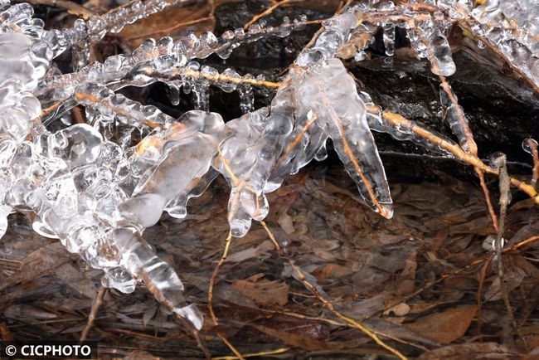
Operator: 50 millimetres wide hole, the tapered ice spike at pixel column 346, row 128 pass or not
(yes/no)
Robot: Yes
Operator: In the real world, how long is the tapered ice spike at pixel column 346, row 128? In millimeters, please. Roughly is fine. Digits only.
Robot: 121
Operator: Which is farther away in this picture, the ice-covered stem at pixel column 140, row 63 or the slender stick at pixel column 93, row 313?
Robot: ice-covered stem
